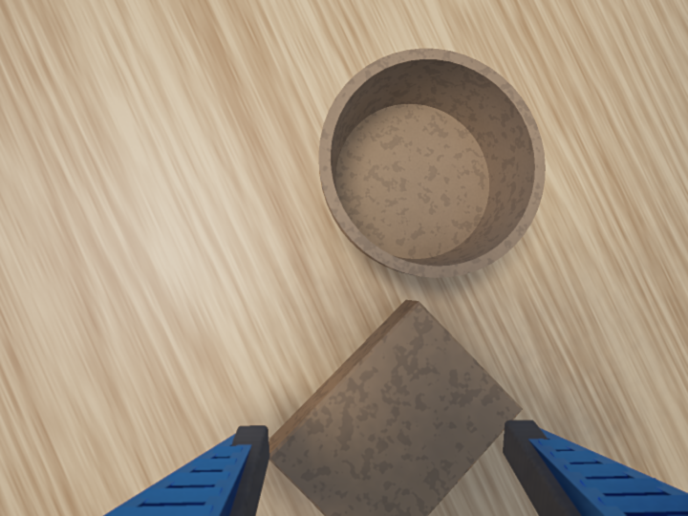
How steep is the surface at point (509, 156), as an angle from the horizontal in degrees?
80
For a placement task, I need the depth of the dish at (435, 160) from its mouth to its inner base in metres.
0.02
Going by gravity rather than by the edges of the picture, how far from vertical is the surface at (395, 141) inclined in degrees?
90
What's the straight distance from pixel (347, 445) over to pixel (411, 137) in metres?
0.10
